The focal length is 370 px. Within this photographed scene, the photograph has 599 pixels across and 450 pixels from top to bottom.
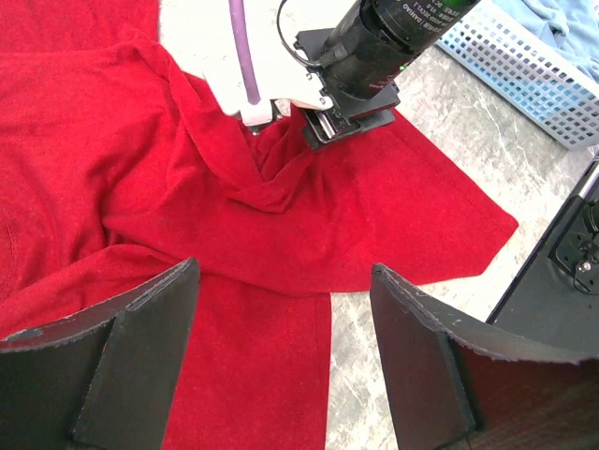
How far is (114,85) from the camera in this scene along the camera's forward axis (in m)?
0.386

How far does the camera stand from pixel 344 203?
0.402 metres

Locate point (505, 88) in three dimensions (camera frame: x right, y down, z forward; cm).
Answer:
(28.5, -19.0, 49.8)

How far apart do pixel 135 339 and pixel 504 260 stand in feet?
1.444

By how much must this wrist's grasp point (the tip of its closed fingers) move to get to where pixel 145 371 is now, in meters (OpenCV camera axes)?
(-0.036, 0.022, -0.050)

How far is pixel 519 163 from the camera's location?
487 millimetres

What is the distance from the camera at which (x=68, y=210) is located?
1.088ft

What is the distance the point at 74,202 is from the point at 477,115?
0.499 meters

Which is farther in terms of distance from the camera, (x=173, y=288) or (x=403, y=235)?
(x=403, y=235)

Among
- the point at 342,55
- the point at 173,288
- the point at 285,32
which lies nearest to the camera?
the point at 173,288

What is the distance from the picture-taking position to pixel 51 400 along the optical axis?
62 mm

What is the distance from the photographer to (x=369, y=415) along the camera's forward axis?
13.25 inches

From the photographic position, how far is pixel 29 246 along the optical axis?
1.039 ft

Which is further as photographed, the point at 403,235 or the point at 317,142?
the point at 403,235

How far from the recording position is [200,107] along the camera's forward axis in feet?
1.284

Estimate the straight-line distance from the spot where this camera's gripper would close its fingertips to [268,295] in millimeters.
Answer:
208

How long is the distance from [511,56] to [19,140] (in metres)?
0.560

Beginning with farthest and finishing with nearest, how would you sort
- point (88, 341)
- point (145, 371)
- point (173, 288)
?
1. point (173, 288)
2. point (145, 371)
3. point (88, 341)

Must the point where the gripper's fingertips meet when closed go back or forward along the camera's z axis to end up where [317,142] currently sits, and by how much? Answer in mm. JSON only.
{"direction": "forward", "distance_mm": 133}

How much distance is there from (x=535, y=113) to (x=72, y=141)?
0.568 meters

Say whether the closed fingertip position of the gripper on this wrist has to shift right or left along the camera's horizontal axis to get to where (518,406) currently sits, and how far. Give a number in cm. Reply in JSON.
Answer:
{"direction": "right", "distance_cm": 3.8}

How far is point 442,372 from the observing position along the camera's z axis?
0.075 metres

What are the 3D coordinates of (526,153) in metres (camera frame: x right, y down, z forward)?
(0.312, -0.101, 0.496)

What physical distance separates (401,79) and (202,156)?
0.963ft

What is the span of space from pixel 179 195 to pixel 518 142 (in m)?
0.450

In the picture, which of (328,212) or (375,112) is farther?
(328,212)

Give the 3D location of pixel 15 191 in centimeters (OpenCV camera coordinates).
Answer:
(-25.8, -3.2, 33.0)
